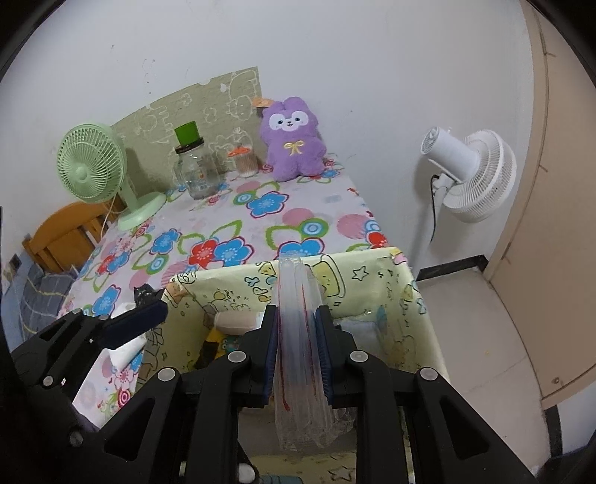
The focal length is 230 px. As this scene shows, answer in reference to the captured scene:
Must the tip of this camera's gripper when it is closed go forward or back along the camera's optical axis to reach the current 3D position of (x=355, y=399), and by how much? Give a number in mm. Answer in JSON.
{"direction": "back", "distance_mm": 64}

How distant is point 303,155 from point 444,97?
1.691ft

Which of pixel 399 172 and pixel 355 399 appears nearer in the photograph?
pixel 355 399

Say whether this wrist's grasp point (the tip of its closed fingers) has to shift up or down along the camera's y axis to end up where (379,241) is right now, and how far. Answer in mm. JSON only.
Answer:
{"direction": "up", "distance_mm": 56}

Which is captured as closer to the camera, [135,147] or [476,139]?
[476,139]

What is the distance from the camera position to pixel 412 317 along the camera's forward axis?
131 mm

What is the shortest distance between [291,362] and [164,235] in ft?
1.415

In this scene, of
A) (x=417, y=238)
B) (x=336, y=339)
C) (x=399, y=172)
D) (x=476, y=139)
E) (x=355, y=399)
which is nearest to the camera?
(x=355, y=399)

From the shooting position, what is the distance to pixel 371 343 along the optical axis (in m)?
0.203

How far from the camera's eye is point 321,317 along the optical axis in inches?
4.13

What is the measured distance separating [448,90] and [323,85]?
40.2 centimetres

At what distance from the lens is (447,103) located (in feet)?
1.573

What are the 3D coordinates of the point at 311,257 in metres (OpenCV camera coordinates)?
(0.012, 0.002, 0.173)

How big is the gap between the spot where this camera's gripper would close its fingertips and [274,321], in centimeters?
2.9

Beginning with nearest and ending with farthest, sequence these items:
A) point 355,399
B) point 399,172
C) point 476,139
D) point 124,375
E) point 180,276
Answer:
point 355,399, point 180,276, point 124,375, point 476,139, point 399,172

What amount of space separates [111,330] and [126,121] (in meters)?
0.686

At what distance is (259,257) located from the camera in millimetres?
329

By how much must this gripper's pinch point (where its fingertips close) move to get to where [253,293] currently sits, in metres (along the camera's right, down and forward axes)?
(-0.037, -0.004, 0.059)

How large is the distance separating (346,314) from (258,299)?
85 millimetres

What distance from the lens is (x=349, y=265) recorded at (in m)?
0.172

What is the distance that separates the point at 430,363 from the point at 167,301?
0.193 m

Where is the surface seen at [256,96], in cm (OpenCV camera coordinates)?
(-10.2, -40.8, 48.2)

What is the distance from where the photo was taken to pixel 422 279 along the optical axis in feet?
3.566

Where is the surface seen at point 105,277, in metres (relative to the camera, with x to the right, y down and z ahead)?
(-0.408, 0.048, 0.366)

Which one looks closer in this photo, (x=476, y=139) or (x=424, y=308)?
(x=424, y=308)

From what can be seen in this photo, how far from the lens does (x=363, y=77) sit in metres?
0.453

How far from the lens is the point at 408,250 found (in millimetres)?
897
